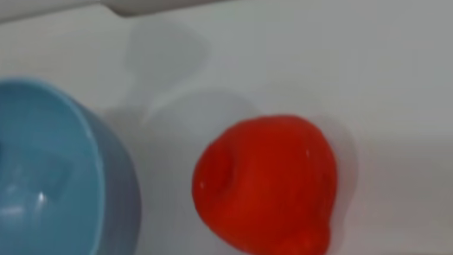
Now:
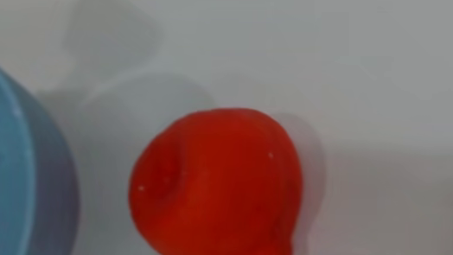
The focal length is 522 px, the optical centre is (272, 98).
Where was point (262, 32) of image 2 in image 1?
[297, 44]
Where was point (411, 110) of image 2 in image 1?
[430, 107]
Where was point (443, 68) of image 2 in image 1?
out of view
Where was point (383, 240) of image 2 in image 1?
[409, 221]
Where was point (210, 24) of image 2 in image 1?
[251, 40]
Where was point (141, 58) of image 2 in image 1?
[194, 73]
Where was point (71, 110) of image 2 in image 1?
[138, 120]
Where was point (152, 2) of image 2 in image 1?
[201, 22]
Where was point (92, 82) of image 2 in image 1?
[154, 96]
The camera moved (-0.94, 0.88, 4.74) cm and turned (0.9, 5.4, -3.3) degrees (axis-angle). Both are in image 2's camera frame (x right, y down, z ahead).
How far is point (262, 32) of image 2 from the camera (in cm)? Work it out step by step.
Same point in image 1: (297, 44)
Lens distortion: small
Corrected for the turn = (297, 44) rotated by (-0.9, -5.4, 3.3) degrees = (251, 52)
Shift in y = 52 - 32 = 20 px
Pixels from centre = 52 - 98 = -46 px
Depth = (focal length * move down - pixels from centre * move ahead) / shift = (522 * 0.88 - (-46) * 4.74) / 20 = (459.36 - (-218.04)) / 20 = 677.4 / 20 = 33.9 cm
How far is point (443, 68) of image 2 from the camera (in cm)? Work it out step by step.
Same point in image 1: out of view, so can't triangulate
Depth ~ 28.3 cm
